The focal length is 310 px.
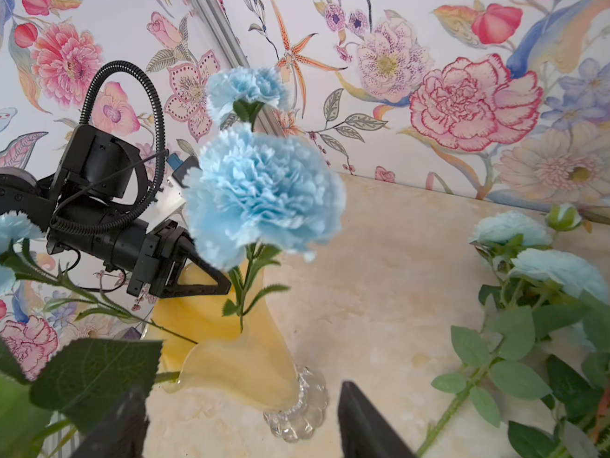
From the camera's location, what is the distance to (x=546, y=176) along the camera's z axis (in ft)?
1.529

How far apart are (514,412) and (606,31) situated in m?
0.338

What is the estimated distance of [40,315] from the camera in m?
0.557

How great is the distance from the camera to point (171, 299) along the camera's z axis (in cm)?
31.9

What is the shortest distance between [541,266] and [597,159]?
5.33 inches

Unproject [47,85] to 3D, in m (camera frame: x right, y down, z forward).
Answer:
(-0.467, -0.245, 0.482)

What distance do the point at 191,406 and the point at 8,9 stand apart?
2.267ft

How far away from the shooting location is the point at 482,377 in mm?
365

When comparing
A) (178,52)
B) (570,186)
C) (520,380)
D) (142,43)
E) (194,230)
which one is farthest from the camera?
(178,52)

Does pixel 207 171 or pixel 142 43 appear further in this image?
pixel 142 43

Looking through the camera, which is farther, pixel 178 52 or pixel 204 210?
pixel 178 52

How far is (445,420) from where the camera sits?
0.366 meters

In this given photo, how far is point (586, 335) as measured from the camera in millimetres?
354

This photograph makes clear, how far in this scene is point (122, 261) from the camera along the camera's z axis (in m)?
0.298

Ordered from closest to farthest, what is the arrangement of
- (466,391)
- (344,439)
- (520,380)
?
(344,439)
(520,380)
(466,391)

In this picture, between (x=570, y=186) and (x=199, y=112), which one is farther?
(x=199, y=112)

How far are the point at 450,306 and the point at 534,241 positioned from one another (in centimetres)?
11.5

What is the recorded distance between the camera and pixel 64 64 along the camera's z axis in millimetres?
492

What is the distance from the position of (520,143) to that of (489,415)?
0.301 metres

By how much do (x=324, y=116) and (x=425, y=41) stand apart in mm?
246

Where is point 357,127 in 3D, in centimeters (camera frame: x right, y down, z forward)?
(8.9, -17.7, 61.4)

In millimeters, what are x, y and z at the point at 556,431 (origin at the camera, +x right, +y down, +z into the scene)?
(218, 169, 334)

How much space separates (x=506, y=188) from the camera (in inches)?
20.24
